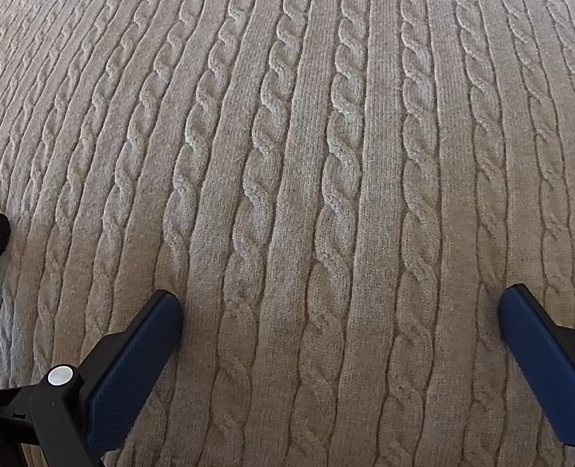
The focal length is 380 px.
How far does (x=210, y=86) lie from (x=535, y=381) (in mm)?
147

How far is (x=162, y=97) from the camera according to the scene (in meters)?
0.141

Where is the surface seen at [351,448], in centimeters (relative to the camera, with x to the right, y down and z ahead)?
(1.6, 6.1, 9.4)

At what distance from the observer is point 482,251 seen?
10.6cm

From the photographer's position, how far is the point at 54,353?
114mm

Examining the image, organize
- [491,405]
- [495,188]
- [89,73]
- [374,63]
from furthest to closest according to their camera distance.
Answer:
[89,73] → [374,63] → [495,188] → [491,405]

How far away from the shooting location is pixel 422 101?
12.4 centimetres

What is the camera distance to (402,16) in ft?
0.463

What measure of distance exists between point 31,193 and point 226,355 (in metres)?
0.109

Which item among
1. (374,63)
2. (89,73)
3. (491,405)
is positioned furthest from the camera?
(89,73)

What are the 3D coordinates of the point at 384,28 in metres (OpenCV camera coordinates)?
(0.039, -0.086, 0.139)

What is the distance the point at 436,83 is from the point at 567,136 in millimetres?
56

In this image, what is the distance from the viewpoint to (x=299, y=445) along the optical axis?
0.316ft

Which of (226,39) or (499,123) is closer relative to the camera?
(499,123)

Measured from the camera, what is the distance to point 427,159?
4.57 inches

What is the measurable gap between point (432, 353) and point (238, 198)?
0.075 metres

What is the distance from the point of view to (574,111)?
0.114 meters

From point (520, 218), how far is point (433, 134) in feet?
0.136

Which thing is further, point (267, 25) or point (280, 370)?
point (267, 25)

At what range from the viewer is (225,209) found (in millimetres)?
121

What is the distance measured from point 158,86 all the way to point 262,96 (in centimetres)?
4.7

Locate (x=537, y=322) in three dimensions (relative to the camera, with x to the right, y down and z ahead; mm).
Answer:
(61, 24, 79)
